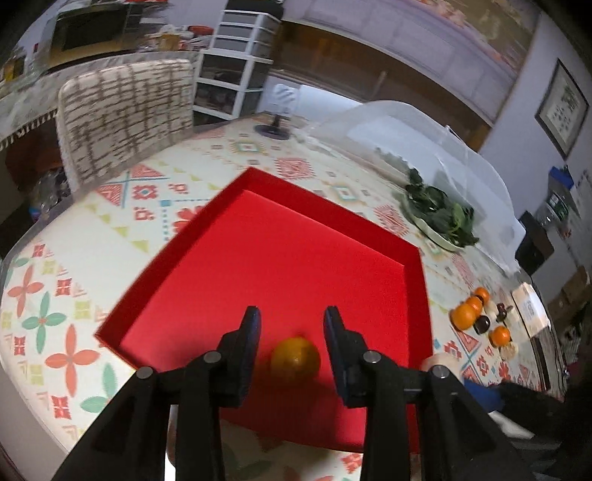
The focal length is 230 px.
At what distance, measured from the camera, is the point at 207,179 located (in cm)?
27.3

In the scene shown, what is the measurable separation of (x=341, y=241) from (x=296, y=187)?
83 mm

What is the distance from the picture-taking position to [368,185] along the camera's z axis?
0.43 meters

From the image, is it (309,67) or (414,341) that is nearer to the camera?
(414,341)

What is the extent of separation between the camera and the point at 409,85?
43.54 inches

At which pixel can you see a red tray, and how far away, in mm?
(416, 295), 225 mm

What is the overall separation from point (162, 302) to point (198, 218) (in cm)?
7.5

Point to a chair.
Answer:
[126, 114]

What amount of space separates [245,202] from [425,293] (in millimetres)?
221

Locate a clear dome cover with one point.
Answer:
(427, 136)

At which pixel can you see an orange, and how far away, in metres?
[295, 359], 0.120 metres

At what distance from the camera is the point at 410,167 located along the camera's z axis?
52.4 centimetres

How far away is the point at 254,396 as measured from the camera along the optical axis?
125 millimetres

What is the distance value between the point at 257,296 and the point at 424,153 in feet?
1.83

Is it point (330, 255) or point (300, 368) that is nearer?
point (300, 368)

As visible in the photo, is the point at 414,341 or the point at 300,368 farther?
the point at 414,341

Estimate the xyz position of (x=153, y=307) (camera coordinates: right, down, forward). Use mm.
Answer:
(-104, 48, 141)

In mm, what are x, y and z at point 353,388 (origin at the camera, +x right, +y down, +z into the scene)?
(20, 51, 67)

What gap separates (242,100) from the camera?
1.16 m

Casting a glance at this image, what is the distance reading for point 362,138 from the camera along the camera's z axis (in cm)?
48.3

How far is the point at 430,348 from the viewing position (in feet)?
0.53
